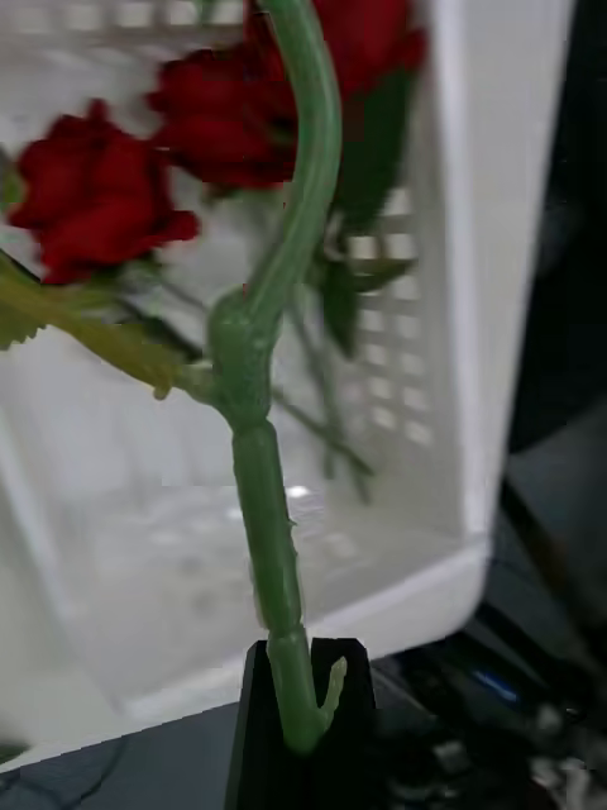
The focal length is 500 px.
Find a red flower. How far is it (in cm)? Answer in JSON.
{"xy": [87, 195], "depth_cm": 23.2}
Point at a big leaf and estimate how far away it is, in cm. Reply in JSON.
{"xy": [373, 133], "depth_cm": 23.3}
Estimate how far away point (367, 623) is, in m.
0.478
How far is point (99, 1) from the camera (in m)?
0.230
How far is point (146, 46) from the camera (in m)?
0.269
